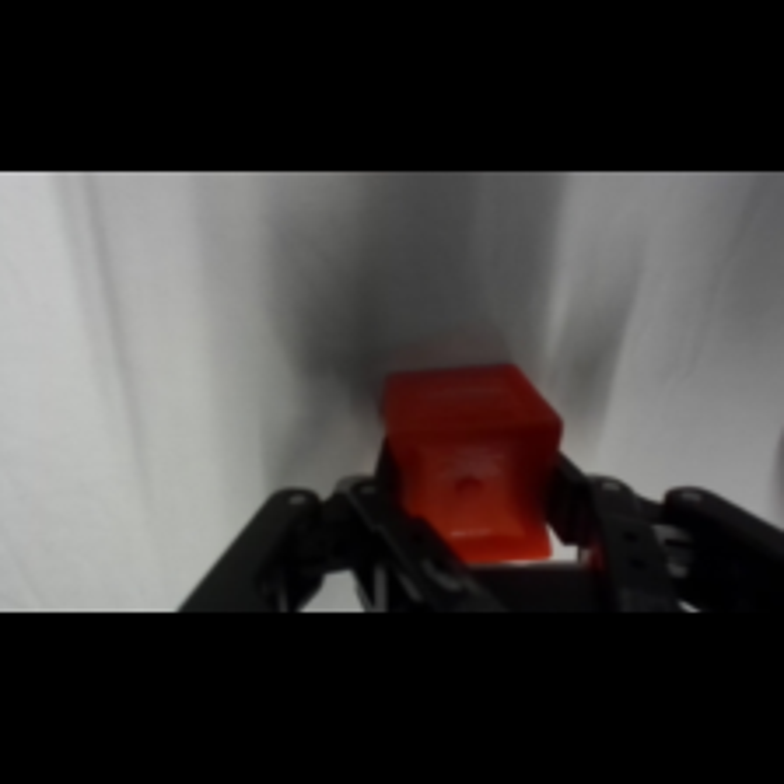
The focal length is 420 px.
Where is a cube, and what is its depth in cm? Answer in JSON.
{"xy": [467, 460], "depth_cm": 12.8}
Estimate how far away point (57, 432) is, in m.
0.188
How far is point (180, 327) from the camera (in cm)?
16.9
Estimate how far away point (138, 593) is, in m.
0.223
